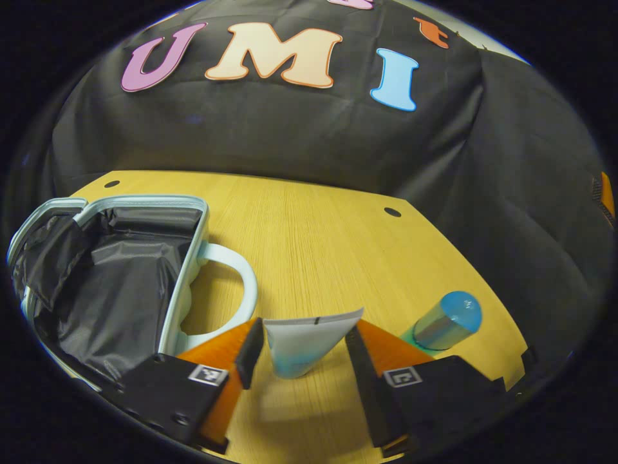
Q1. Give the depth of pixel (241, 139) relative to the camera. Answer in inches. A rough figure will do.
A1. 20 in

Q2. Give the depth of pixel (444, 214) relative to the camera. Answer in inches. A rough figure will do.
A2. 27 in

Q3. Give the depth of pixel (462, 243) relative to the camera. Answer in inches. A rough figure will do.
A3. 24 in

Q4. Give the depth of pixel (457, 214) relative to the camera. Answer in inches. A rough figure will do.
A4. 25 in

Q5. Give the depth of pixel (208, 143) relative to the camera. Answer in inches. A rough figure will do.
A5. 19 in

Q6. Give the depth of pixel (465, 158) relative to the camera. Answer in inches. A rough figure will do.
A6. 23 in

